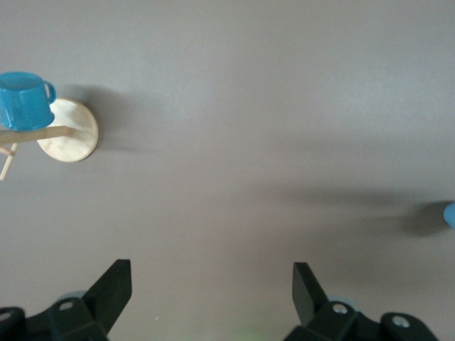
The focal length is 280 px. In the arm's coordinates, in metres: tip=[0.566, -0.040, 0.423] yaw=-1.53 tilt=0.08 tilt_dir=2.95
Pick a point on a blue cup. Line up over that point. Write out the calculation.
Blue cup: pixel (25, 101)
Spot straight below the gripper: (228, 169)
Offset right in the picture ≈ -0.300 m
Offset up in the picture ≈ 0.133 m
Picture right, in the arm's axes = (cos(yaw), sin(yaw)) = (cos(-1.53), sin(-1.53)) = (0.041, -0.999)
Picture up, in the arm's axes = (-sin(yaw), cos(yaw)) = (0.999, 0.041)
Move = offset right × picture right + offset up × picture up = -0.300 × (0.041, -0.999) + 0.133 × (0.999, 0.041) = (0.121, 0.305) m
New position = tip + move = (0.566, -0.040) + (0.121, 0.305) = (0.687, 0.265) m
Length of the move = √(0.121² + 0.305²) = 0.328 m
Lined up before moving (within 0.02 m)? 0.328 ≥ 0.02, so no
